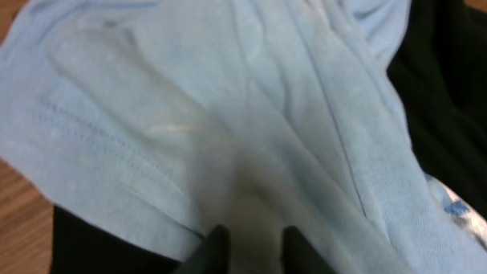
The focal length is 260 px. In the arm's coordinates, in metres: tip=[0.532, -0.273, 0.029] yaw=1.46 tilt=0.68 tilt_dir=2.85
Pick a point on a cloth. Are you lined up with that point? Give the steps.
Cloth: at (198, 119)
Spot straight below the gripper: (246, 232)
Offset right in the image ≈ -0.024 m
Offset up in the image ≈ 0.054 m
Image right, in the arm's axes = (cos(yaw), sin(yaw)) = (cos(1.46), sin(1.46)) = (0.111, 0.994)
Image up, in the arm's axes = (-sin(yaw), cos(yaw)) = (-0.994, 0.111)
Move = offset right × image right + offset up × image up = -0.024 × (0.111, 0.994) + 0.054 × (-0.994, 0.111) = (-0.056, -0.018) m
New position = tip + move = (0.532, -0.273) + (-0.056, -0.018) = (0.476, -0.291) m
Length of the move = √((-0.056)² + (-0.018)²) = 0.059 m
Lined up (within 0.02 m)? 0.059 ≥ 0.02, so no
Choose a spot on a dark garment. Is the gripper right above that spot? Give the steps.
Dark garment: at (450, 71)
Spot straight below the gripper: (246, 232)
Offset right in the image ≈ 0.115 m
Offset up in the image ≈ 0.086 m
Image right, in the arm's axes = (cos(yaw), sin(yaw)) = (cos(1.46), sin(1.46)) = (0.111, 0.994)
Image up, in the arm's axes = (-sin(yaw), cos(yaw)) = (-0.994, 0.111)
Move = offset right × image right + offset up × image up = 0.115 × (0.111, 0.994) + 0.086 × (-0.994, 0.111) = (-0.073, 0.124) m
New position = tip + move = (0.532, -0.273) + (-0.073, 0.124) = (0.459, -0.149) m
Length of the move = √((-0.073)² + 0.124²) = 0.144 m
Lined up (within 0.02 m)? 0.144 ≥ 0.02, so no
